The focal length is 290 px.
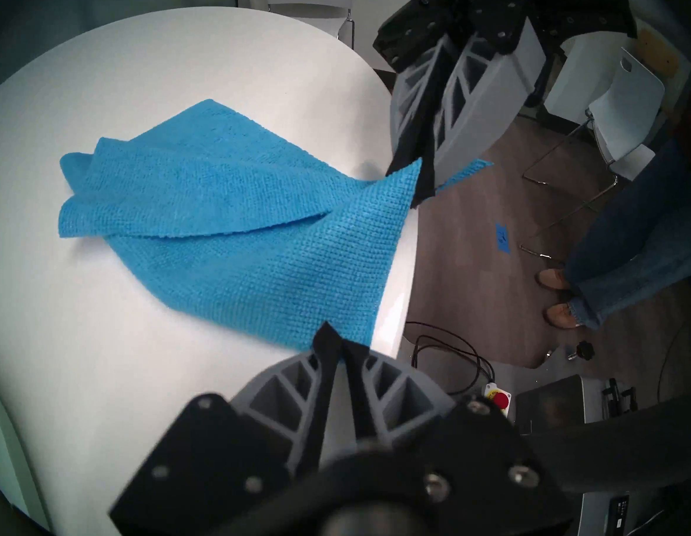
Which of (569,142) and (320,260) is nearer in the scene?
(320,260)

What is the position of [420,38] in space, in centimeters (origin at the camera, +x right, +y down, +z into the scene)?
(3.8, -11.6, 13.0)

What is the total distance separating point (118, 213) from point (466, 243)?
1.176 metres

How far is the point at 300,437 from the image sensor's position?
0.217ft

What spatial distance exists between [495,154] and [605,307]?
3.361 feet

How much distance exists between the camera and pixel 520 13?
3.58 inches

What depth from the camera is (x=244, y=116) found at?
0.208m

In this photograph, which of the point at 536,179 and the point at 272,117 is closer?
the point at 272,117

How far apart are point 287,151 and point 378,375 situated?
15.6 centimetres

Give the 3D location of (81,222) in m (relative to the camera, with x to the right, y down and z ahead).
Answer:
(-0.138, -0.024, 0.128)

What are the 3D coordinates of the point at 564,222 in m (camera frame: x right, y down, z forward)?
(1.067, -0.222, 1.280)

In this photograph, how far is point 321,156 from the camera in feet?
0.630

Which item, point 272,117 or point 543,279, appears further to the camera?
point 543,279

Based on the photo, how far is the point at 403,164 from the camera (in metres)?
0.129

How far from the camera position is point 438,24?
12.5 cm

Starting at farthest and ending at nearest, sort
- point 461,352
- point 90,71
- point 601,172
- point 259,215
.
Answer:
point 601,172, point 461,352, point 90,71, point 259,215

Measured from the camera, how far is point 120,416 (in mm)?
98

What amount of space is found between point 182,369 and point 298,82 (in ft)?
0.837

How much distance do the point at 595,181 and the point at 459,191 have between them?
1044 mm

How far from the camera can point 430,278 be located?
1.032 meters

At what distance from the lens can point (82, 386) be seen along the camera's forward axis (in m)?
0.101

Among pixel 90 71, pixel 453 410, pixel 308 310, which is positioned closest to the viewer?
pixel 453 410

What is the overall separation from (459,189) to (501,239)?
1.020ft
